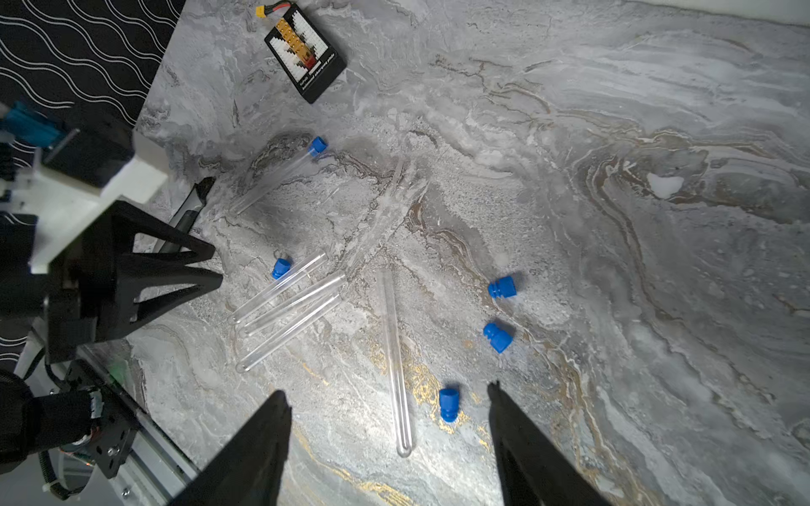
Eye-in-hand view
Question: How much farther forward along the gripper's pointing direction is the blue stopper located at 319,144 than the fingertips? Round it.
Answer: 0.30 metres

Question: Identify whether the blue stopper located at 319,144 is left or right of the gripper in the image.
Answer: Left

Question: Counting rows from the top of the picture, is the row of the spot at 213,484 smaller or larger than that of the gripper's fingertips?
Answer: Larger

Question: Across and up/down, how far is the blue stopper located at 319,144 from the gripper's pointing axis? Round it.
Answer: 0.09 metres to the left; 0.04 metres up

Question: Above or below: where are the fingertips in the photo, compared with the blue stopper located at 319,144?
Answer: Below

